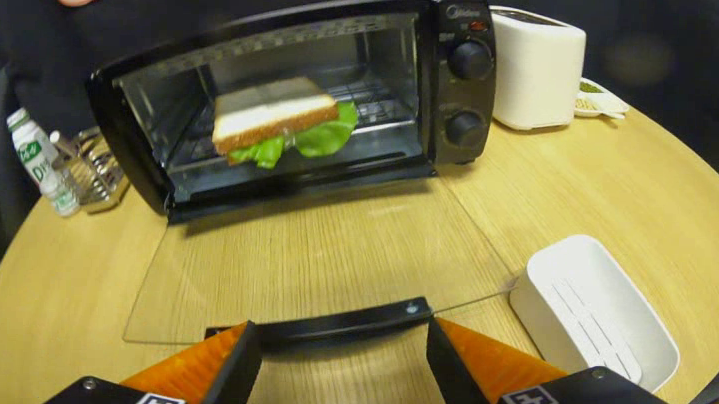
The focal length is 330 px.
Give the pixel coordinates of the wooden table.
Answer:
(618, 181)

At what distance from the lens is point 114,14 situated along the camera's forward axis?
1.449 feet

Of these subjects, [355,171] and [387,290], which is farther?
[355,171]

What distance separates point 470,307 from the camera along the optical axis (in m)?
0.211

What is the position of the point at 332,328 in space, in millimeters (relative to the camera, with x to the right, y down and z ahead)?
(-14, 80, 168)

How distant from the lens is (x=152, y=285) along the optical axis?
23.9 cm

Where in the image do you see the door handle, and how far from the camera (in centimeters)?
[347,322], 17.0 centimeters

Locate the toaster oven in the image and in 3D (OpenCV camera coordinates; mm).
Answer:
[298,101], at (-50, -96, 258)

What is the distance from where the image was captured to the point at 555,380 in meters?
0.074

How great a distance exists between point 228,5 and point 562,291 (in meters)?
0.711

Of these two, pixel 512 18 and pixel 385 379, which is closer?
pixel 385 379

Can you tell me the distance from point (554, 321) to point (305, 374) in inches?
6.12

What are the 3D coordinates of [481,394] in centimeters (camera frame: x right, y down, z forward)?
(4.0, 7.0, 8.2)

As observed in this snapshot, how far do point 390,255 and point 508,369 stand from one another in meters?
0.166

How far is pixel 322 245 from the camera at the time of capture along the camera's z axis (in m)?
0.270

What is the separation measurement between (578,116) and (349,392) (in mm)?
523

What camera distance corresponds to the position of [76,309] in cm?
21.0

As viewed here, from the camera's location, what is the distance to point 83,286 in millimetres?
233

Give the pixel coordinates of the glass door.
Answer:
(306, 261)

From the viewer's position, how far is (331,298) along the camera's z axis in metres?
0.227

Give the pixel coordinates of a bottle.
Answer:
(41,162)

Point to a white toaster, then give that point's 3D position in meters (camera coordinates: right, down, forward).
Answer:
[538, 68], at (0.207, -0.171, 0.304)

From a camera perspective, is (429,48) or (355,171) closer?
(429,48)
